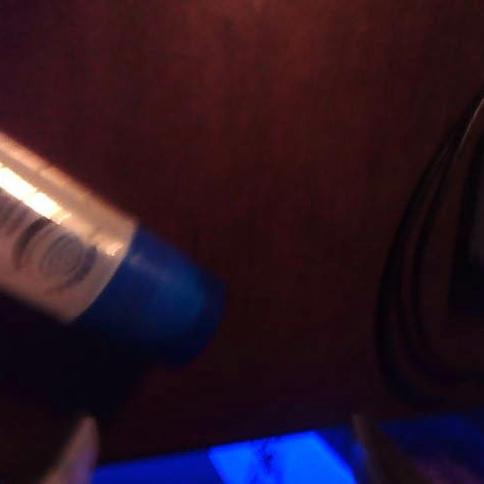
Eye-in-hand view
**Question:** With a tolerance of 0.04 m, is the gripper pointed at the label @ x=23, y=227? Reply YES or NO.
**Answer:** NO

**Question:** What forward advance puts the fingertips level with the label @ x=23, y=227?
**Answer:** 45 mm

